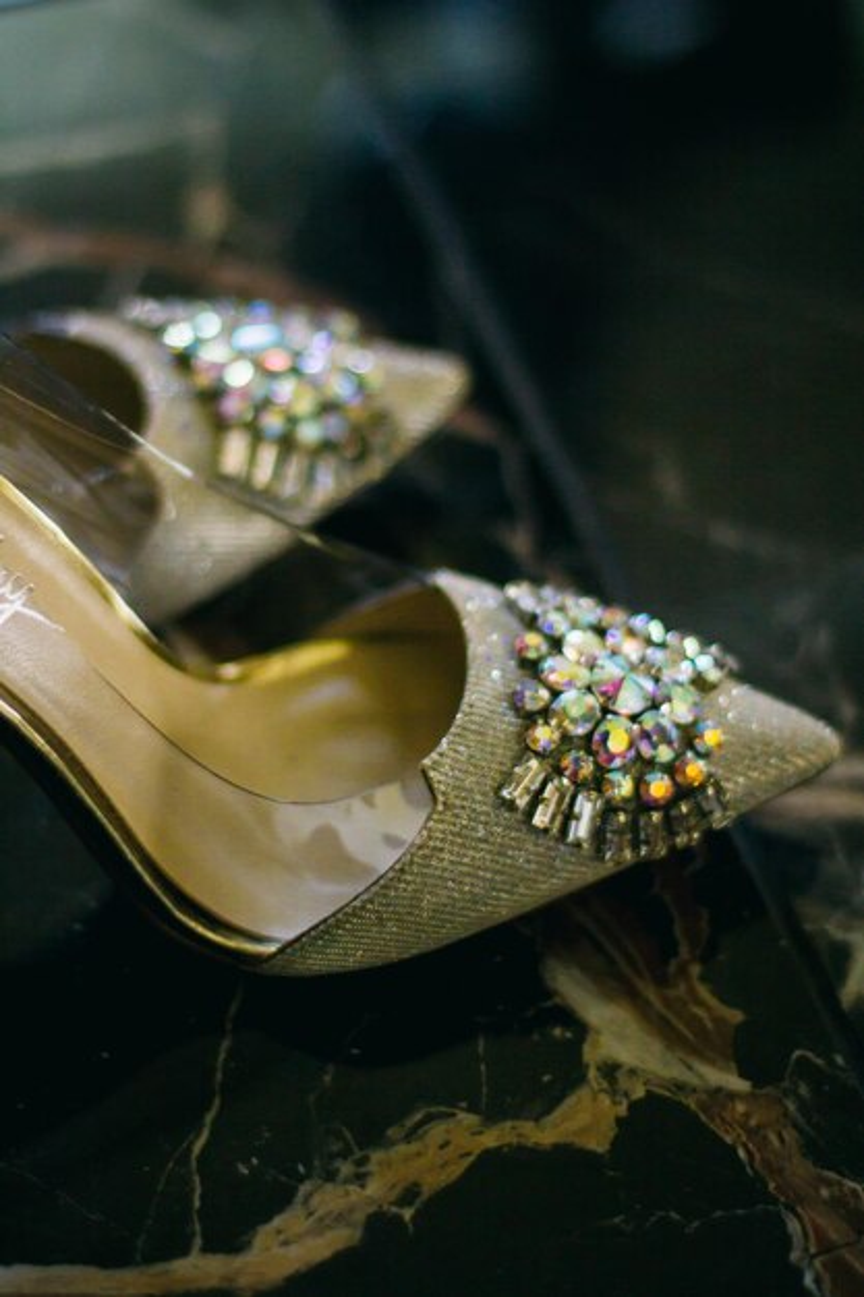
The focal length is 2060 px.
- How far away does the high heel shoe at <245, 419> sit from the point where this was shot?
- It's about 0.516 meters away.
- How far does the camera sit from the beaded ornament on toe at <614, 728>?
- It's about 0.416 meters away.
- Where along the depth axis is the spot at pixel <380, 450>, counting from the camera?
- Depth: 0.529 meters.
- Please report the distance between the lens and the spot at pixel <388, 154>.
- Roughly 0.691 meters from the viewpoint.
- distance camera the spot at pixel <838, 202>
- That's 0.648 meters.
